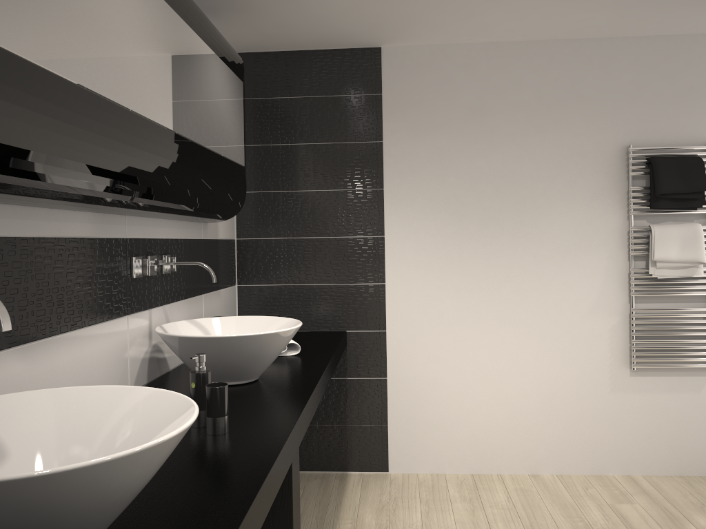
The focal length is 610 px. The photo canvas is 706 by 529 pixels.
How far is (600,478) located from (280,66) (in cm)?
303

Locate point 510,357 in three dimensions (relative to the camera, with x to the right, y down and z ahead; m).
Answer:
(0.92, 0.66, 3.57)

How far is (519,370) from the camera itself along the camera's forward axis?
3.56m

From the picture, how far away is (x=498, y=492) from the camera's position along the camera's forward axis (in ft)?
10.9

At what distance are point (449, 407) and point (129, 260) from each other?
7.06 feet

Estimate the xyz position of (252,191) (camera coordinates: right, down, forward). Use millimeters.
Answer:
(-602, -316, 3667)

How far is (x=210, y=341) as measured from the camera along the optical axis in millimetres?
2112

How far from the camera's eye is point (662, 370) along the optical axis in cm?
351

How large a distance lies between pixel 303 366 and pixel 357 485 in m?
1.21

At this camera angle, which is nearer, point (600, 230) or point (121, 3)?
point (121, 3)

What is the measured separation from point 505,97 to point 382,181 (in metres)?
0.87

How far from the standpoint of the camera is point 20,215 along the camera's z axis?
157 centimetres

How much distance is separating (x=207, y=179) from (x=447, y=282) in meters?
1.73

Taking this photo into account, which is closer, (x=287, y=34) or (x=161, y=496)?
(x=161, y=496)

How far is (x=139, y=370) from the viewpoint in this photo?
227 centimetres

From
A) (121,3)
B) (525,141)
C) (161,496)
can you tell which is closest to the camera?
(161,496)

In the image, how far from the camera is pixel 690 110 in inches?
137

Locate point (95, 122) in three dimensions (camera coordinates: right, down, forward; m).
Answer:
(-0.61, -0.29, 1.45)

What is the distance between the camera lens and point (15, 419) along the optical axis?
1.28 meters

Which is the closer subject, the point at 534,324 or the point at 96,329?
the point at 96,329

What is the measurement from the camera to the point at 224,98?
253 centimetres

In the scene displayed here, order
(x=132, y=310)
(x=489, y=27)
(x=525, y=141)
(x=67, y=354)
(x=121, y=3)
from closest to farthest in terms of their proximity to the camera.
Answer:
(x=121, y=3) → (x=67, y=354) → (x=132, y=310) → (x=489, y=27) → (x=525, y=141)

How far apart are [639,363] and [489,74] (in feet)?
6.17
